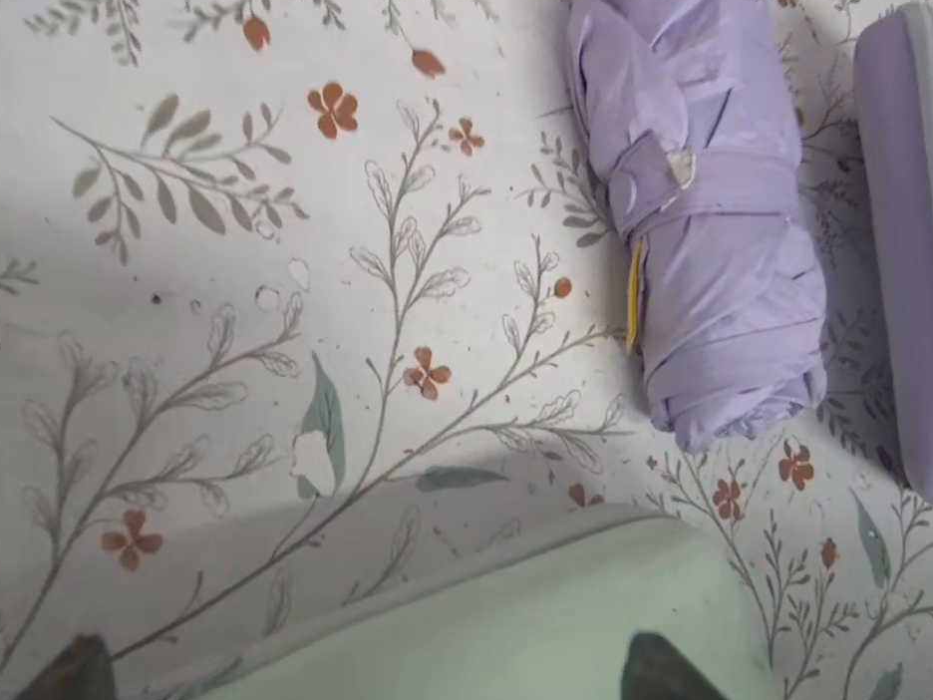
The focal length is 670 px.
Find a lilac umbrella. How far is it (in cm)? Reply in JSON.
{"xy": [674, 70], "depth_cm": 18.9}
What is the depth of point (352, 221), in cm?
18.7
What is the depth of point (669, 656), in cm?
8.5
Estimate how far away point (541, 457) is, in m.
0.191
